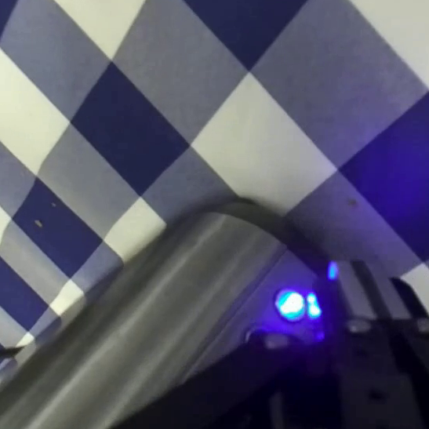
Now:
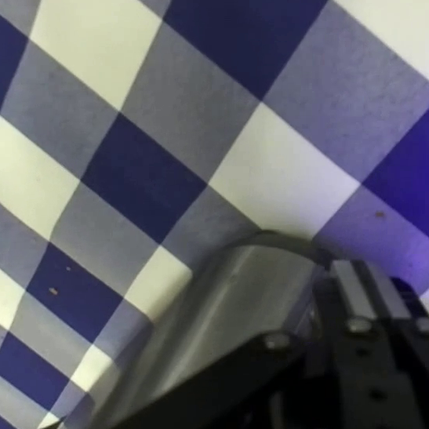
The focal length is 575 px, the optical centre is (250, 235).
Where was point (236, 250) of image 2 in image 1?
[210, 216]
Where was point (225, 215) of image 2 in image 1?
[205, 177]
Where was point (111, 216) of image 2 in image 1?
[97, 161]
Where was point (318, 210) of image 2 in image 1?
[293, 188]
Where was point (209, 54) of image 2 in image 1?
[203, 15]
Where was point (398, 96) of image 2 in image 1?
[385, 88]
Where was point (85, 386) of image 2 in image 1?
[58, 311]
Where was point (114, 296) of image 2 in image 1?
[95, 237]
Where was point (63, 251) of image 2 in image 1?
[50, 187]
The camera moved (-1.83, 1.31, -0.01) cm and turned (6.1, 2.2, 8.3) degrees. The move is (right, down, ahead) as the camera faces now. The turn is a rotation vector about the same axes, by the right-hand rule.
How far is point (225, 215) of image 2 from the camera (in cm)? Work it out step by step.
Same point in image 1: (205, 177)
Lens distortion: small
Without the rotation = (205, 177) rotated by (-6.1, -2.2, -8.3) degrees = (180, 247)
Shift in x = 180 − 225 = -45 px
Pixels from centre = 180 − 250 = -70 px
Depth = (focal length × move right − pixels from centre × move ahead) / shift = (575 × (-1.83) − (-70) × (-0.01)) / (-45) = (-1052.25 − 0.7) / (-45) = -1052.95 / (-45) = 23.4 cm
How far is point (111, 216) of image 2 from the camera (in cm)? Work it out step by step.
Same point in image 1: (97, 161)
Lens distortion: small
Without the rotation = (97, 161) rotated by (-6.1, -2.2, -8.3) degrees = (69, 246)
Shift in x = 69 − 111 = -42 px
Pixels from centre = 69 − 250 = -181 px
Depth = (focal length × move right − pixels from centre × move ahead) / shift = (575 × (-1.83) − (-181) × (-0.01)) / (-42) = (-1052.25 − 1.81) / (-42) = -1054.06 / (-42) = 25.1 cm
